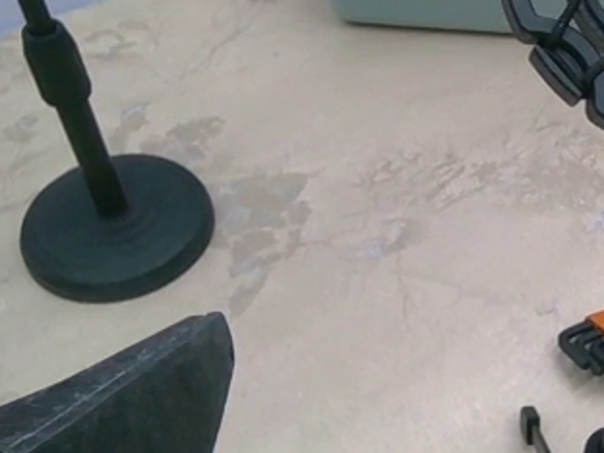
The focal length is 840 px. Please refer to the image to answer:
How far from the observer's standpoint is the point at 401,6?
0.646m

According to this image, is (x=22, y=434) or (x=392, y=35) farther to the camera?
(x=392, y=35)

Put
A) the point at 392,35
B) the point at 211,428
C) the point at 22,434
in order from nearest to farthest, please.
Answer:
the point at 22,434, the point at 211,428, the point at 392,35

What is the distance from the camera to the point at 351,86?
24.82 inches

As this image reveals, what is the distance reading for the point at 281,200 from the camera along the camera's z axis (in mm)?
561

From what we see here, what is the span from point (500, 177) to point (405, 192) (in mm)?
66

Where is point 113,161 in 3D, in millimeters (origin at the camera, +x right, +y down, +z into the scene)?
(-115, -42, 573)

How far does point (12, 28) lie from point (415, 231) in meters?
0.372

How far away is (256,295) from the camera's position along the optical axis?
0.513 metres

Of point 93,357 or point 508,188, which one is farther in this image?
point 508,188

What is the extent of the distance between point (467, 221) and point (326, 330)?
0.117 m

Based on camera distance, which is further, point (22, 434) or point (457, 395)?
point (457, 395)

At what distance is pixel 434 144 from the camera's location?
58.1cm

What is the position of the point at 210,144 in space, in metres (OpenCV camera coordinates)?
(-0.059, -0.057, 0.601)

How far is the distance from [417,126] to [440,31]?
4.51 inches

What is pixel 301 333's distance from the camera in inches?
19.34

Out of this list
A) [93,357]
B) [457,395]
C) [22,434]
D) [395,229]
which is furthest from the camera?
[395,229]

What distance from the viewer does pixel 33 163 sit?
605 mm

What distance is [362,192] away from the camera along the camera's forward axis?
1.829 ft

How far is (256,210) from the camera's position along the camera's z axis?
557mm

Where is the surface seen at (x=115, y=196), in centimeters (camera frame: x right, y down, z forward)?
(-10.5, -1.8, 52.9)

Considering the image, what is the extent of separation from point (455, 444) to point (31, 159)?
1.128ft

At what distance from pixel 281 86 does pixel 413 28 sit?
120 mm
